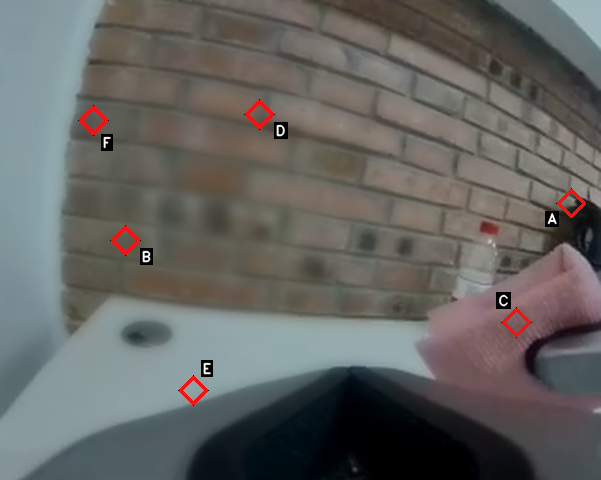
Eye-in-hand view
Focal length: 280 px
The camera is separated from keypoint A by 57.3 cm.
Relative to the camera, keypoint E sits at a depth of 28.2 cm.
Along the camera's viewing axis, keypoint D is 41.9 cm out.
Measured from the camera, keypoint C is 10.7 cm away.
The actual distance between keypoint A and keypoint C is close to 80.4 cm.
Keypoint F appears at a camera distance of 37.9 cm.
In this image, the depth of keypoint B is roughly 42.4 cm.
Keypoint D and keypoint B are 28.6 cm apart.
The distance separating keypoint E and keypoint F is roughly 40.6 cm.
